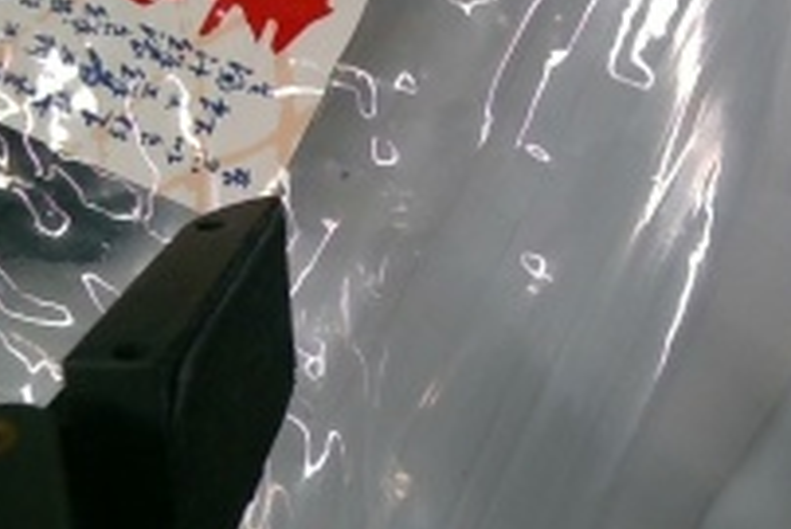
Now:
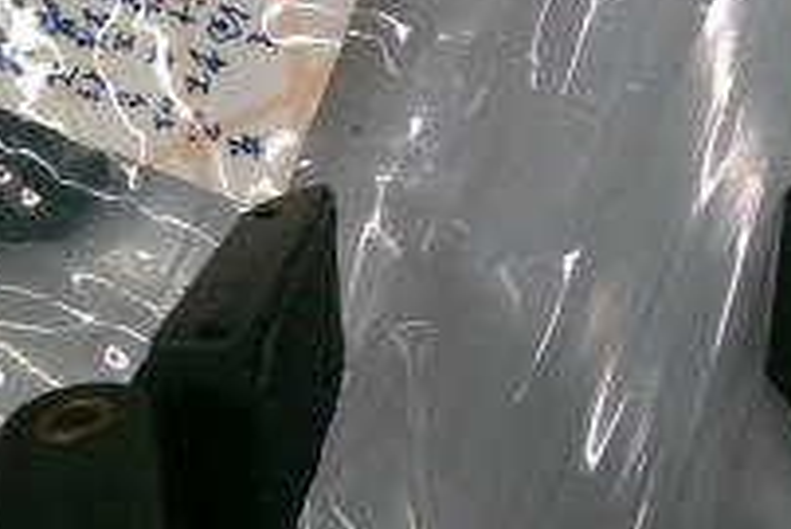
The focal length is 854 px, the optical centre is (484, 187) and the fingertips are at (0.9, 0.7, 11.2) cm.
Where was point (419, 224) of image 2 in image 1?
[382, 254]
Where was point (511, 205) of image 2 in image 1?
[464, 242]
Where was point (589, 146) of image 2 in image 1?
[536, 194]
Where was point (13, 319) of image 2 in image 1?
[42, 323]
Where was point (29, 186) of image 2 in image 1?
[62, 208]
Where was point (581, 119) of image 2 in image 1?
[530, 169]
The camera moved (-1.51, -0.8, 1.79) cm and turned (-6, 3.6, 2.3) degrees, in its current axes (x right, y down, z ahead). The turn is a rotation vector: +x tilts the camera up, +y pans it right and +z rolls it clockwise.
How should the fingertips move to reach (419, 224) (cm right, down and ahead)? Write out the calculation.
In image 1: (382, 254)
Lens distortion: small
Without the rotation = (382, 254) rotated by (6, -3.6, -2.3) degrees = (328, 170)
Shift in x = 328 - 419 = -91 px
Pixels from centre = 328 - 484 = -156 px
Depth = (focal length × move right - pixels from centre × move ahead) / shift = (854 × (-1.51) - (-156) × 1.79) / (-91) = (-1289.54 - (-279.24)) / (-91) = -1010.3 / (-91) = 11.1 cm
Right of the camera = (x - centre x) × depth / focal length = (419 - 484) × 11.1 / 854 = -0.8 cm
Down from the camera = (y - centre y) × depth / focal length = (224 - 187) × 11.1 / 854 = 0.5 cm
Offset = (right, down, depth) - fingertips = (-0.8, 0.5, 11.1) - (0.9, 0.7, 11.2) = (-1.7, -0.2, -0.1) cm
If I closed now, would that point be between the fingertips? yes
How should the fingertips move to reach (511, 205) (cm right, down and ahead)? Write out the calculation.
In image 1: (464, 242)
Lens distortion: small
Without the rotation = (464, 242) rotated by (6, -3.6, -2.3) degrees = (411, 154)
Shift in x = 411 - 511 = -100 px
Pixels from centre = 411 - 484 = -73 px
Depth = (focal length × move right - pixels from centre × move ahead) / shift = (854 × (-1.51) - (-73) × 1.79) / (-100) = (-1289.54 - (-130.67)) / (-100) = -1158.87 / (-100) = 11.6 cm
Right of the camera = (x - centre x) × depth / focal length = (511 - 484) × 11.6 / 854 = 0.4 cm
Down from the camera = (y - centre y) × depth / focal length = (205 - 187) × 11.6 / 854 = 0.2 cm
Offset = (right, down, depth) - fingertips = (0.4, 0.2, 11.6) - (0.9, 0.7, 11.2) = (-0.5, -0.5, 0.4) cm
If I closed now, would that point be between the fingertips? yes
